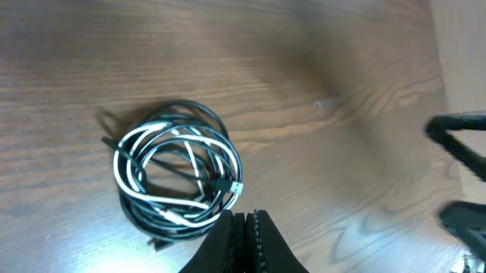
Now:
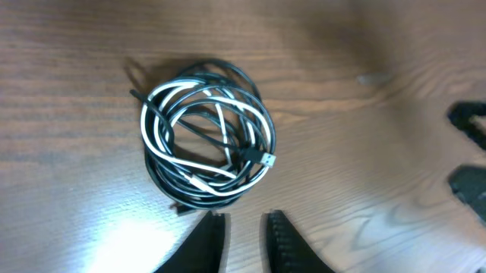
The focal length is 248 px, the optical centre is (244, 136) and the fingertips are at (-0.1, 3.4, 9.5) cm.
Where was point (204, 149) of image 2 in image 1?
[177, 183]
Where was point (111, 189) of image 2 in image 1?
[88, 233]
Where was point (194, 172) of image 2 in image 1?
[168, 207]
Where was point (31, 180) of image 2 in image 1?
[5, 234]
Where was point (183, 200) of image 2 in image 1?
[160, 235]
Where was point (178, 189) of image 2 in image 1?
[154, 225]
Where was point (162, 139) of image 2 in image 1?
[135, 180]
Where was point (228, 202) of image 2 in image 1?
[204, 232]
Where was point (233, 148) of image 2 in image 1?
[204, 180]
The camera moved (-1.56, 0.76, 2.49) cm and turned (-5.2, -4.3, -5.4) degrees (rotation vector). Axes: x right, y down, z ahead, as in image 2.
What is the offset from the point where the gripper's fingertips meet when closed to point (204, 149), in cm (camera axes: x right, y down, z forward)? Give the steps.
Same point in image 1: (177, 183)
Lens distortion: small
Corrected for the turn = (177, 183) rotated by (5.2, 4.3, 5.4) degrees = (194, 154)
Disparity in x = 194 − 204 = -10 px
Pixels from centre = 194 − 244 = -50 px
Depth = (focal length × move right − pixels from centre × move ahead) / disparity = (248 × (-1.56) − (-50) × 2.49) / (-10) = (-386.88 − (-124.5)) / (-10) = -262.38 / (-10) = 26.2 cm
Right of the camera = (x − centre x) × depth / focal length = (204 − 244) × 26.2 / 248 = -4.2 cm
Down from the camera = (y − centre y) × depth / focal length = (149 − 136) × 26.2 / 248 = 1.4 cm
From the fingertips = (right, down, depth) − fingertips = (-4.2, 1.4, 26.2) − (-0.1, 3.4, 9.5) = (-4.1, -2.0, 16.7) cm
Between the fingers? no
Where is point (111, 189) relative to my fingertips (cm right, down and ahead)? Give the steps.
Same point in image 1: (88, 233)
Lens distortion: small
Corrected for the turn = (88, 233) rotated by (5.2, 4.3, 5.4) degrees = (110, 191)
Disparity in y = 191 − 189 = 2 px, too small to triangulate
Depth by eye ≈ 22.5 cm
Right of the camera ≈ -12.3 cm
Down from the camera ≈ 4.9 cm
From the fingertips = (right, down, depth) − fingertips = (-12.3, 4.9, 22.5) − (-0.1, 3.4, 9.5) = (-12.2, 1.5, 13.0) cm
Between the fingers? no
